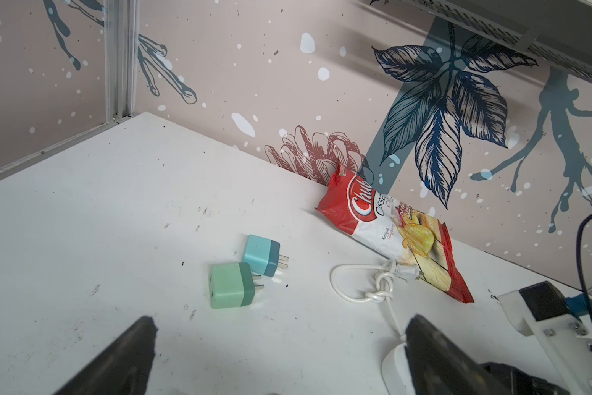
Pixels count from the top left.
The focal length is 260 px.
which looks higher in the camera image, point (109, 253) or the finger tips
point (109, 253)
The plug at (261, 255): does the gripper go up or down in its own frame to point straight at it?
down
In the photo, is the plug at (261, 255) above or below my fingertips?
above
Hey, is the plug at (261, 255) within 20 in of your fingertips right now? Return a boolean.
true
